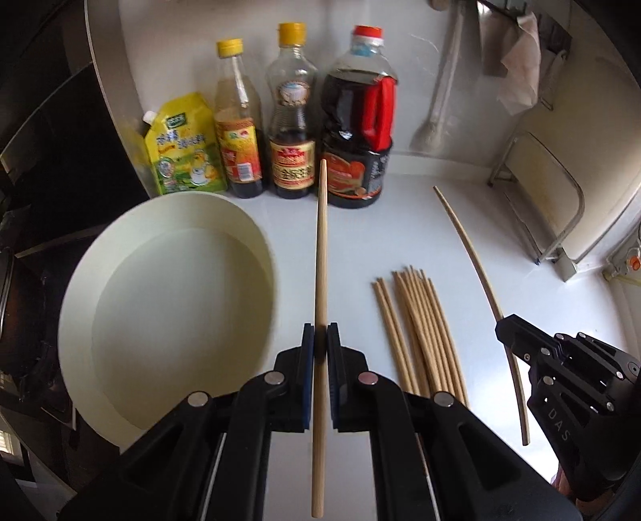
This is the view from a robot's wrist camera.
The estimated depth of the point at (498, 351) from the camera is ten inches.
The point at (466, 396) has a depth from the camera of nine inches.
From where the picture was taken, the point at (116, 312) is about nine inches away.
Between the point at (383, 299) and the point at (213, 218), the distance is nine inches.
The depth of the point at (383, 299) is eleven inches.
